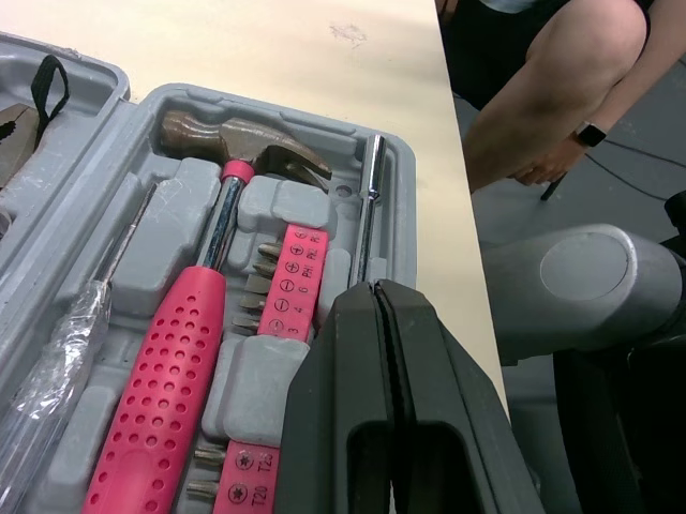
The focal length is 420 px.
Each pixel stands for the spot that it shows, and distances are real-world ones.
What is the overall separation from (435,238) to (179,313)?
4.32 inches

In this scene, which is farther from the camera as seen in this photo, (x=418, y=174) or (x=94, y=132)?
(x=418, y=174)

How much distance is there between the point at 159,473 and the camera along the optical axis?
0.334 feet

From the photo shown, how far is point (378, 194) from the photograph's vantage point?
0.173 meters

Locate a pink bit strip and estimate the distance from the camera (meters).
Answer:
(287, 281), 0.140 meters

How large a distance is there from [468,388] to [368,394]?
0.63 inches

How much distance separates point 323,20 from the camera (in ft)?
0.909

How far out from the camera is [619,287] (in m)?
0.274

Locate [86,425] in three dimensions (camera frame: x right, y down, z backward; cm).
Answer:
(-6.7, 4.5, -11.1)

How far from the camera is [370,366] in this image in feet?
0.212

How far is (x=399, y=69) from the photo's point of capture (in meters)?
0.259

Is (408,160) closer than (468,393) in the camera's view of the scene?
No

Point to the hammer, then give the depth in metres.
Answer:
(242, 138), 0.174 metres

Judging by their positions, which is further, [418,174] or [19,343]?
[418,174]

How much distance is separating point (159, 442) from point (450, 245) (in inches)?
5.21

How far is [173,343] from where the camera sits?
0.119 metres

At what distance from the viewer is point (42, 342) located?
119 millimetres

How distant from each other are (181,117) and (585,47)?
609mm

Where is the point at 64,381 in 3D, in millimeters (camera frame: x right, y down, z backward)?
(-75, 34, -114)
